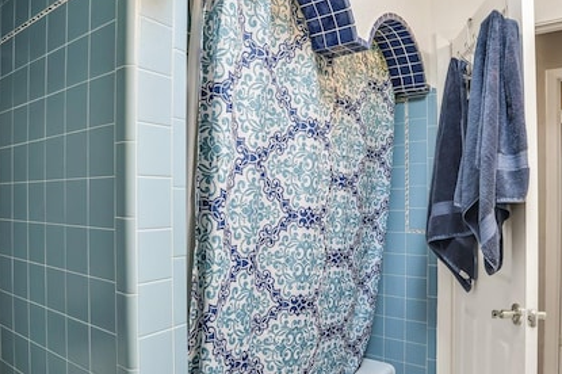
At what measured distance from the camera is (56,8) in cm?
111

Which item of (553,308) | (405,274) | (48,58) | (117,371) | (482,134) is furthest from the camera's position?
(553,308)

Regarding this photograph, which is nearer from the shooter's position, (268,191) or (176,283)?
(176,283)

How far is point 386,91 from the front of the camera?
2050mm

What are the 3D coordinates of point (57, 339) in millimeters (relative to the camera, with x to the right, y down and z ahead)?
(-598, 407, 1067)

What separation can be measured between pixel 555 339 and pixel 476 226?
196 cm

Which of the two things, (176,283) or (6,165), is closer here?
(176,283)

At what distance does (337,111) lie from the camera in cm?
169

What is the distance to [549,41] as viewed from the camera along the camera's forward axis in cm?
284

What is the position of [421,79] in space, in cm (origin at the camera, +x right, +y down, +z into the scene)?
(65, -50, 205)

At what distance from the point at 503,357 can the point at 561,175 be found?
2.01 metres

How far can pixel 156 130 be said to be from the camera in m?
0.93

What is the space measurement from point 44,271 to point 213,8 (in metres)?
0.85

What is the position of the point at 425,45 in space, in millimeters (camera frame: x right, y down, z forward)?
(713, -699, 2185)

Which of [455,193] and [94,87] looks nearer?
[94,87]

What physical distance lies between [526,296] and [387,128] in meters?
0.96

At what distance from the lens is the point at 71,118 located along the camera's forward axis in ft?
3.41

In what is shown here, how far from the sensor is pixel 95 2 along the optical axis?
100cm

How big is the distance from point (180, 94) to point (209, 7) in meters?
0.31

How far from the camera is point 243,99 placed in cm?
121

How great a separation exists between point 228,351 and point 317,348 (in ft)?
1.75

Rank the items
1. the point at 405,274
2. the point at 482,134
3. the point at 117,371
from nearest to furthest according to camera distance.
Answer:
the point at 117,371 → the point at 482,134 → the point at 405,274

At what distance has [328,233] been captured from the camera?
1631 mm
